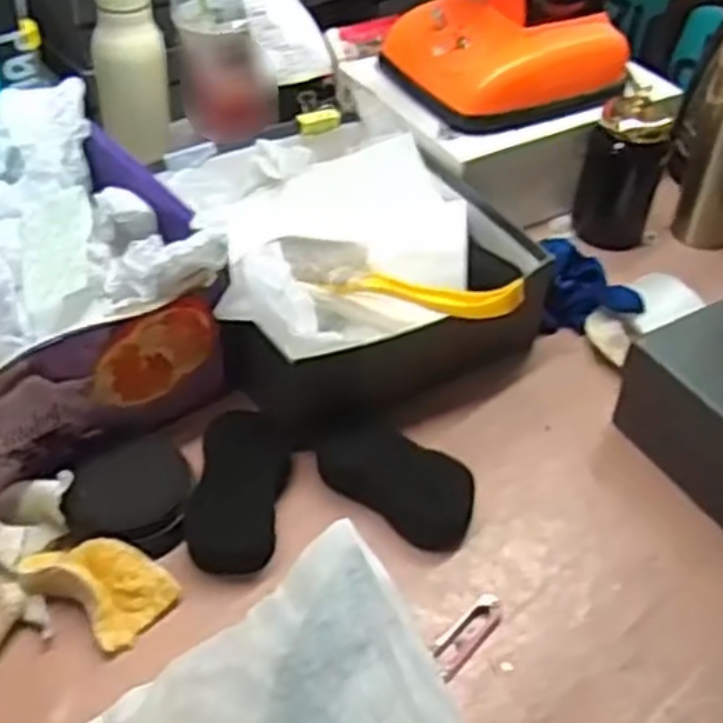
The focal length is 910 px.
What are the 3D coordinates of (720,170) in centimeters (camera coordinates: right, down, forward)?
(35.1, -18.6, 88.3)

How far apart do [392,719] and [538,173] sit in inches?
23.74

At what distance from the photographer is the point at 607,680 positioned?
23.45 inches

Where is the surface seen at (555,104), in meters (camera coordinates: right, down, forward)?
(0.193, -0.257, 0.902)

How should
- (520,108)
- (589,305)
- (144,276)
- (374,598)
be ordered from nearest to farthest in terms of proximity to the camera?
(374,598) < (144,276) < (589,305) < (520,108)

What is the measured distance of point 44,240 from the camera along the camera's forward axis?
0.67m

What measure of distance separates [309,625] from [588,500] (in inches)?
10.74

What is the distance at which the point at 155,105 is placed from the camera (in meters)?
0.89

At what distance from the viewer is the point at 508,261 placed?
79.8 centimetres

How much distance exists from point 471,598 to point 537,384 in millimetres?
225

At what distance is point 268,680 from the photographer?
0.51 metres

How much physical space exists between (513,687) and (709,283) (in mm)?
526

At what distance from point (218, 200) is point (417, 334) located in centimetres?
26.7

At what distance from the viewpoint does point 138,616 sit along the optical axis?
60.8cm

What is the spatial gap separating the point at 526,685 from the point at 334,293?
32.5 cm

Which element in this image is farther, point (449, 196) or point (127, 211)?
point (449, 196)

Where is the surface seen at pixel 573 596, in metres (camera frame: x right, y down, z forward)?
(0.147, 0.163, 0.637)

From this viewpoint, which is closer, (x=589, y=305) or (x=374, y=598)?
(x=374, y=598)

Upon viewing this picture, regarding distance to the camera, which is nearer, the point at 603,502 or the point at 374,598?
the point at 374,598

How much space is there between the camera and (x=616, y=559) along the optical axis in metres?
0.66

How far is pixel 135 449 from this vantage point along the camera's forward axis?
26.15 inches

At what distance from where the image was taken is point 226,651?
538 mm

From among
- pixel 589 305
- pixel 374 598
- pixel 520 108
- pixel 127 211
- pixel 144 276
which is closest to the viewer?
pixel 374 598
